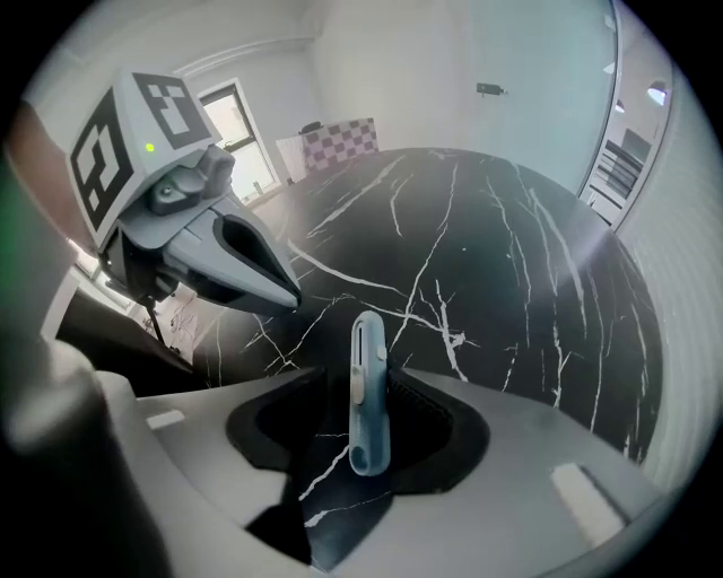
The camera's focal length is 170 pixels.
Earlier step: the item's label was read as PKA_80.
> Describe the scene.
A gripper in the foreground holds a slim blue-green cutter over a dark table with white veins. Another gripper, carrying a white block with black square markers, reaches in from the left. Pale walls, a window and a checkered panel are in the background.
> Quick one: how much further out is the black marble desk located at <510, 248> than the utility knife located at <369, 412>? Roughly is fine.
About 7 centimeters.
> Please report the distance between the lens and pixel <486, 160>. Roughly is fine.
About 34 centimeters.
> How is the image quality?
It is a wide fisheye view with dark corners, soft detail and blur near the edges.
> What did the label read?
The label read PKA_80.
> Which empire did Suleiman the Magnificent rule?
The Ottoman Empire
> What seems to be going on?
One gripper is holding a small cutter while a second gripper is nearby, perhaps to handle it too.
